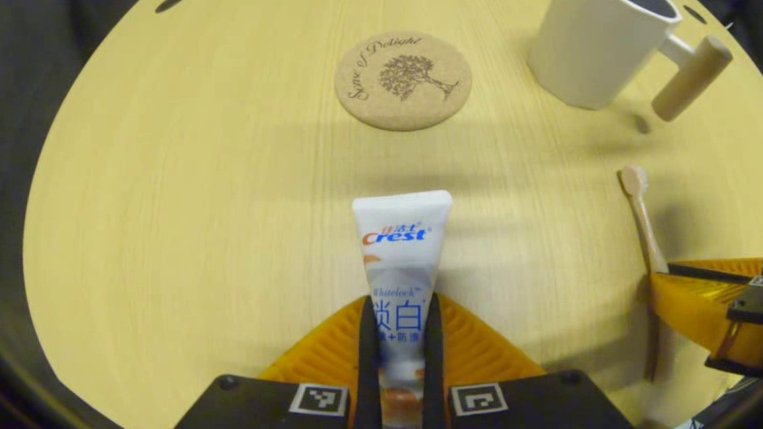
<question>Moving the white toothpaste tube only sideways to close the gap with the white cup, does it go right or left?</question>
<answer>right</answer>
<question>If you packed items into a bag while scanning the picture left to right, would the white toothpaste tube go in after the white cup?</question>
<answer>no</answer>
